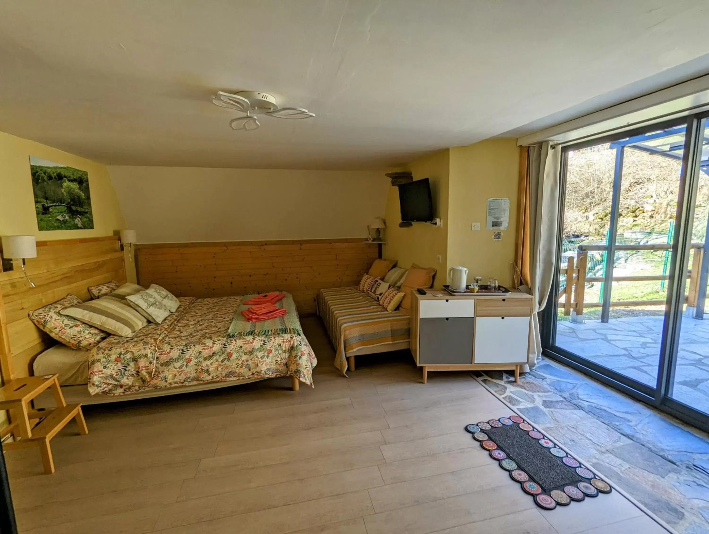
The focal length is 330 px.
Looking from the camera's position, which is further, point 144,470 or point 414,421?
point 414,421

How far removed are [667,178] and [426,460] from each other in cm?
288

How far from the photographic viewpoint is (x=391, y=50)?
1.46 metres

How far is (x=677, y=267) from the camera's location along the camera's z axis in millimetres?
2479

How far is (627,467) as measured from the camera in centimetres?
202

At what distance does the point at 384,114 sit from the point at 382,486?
2.41 meters

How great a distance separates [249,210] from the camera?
486 centimetres

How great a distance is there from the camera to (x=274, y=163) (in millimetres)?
4121

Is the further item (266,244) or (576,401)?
(266,244)

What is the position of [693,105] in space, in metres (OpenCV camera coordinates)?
(2.28, -1.09, 2.19)

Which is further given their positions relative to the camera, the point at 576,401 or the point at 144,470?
the point at 576,401

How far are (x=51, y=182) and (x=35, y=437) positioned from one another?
229cm

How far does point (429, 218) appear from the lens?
3.66 meters

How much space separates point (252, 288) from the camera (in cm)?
521

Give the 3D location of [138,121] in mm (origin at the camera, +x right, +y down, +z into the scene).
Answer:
(-1591, -1068, 2393)

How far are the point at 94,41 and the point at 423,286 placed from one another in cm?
318

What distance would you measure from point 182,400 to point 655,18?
3.86 metres

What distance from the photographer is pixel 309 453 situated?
2215mm

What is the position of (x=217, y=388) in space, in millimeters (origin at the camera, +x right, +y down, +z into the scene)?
(-1278, 1132, 3041)

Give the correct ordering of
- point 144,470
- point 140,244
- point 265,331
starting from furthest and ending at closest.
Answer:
point 140,244 > point 265,331 > point 144,470

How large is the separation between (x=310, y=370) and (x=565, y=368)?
8.60ft

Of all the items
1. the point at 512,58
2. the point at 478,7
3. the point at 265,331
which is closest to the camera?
the point at 478,7

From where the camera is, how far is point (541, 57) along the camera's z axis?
1542 millimetres
